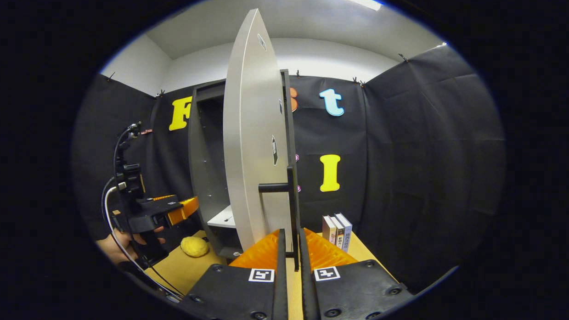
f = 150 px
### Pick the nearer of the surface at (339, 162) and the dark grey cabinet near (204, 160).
The dark grey cabinet near (204, 160)

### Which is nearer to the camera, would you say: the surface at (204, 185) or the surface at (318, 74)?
The surface at (204, 185)

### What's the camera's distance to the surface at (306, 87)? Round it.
43 inches

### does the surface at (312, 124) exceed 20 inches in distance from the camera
Yep

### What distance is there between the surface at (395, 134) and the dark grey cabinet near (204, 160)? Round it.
45 inches

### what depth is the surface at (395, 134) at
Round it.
31 inches

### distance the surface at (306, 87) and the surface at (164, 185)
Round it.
57 inches

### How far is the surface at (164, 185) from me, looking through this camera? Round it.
33 inches

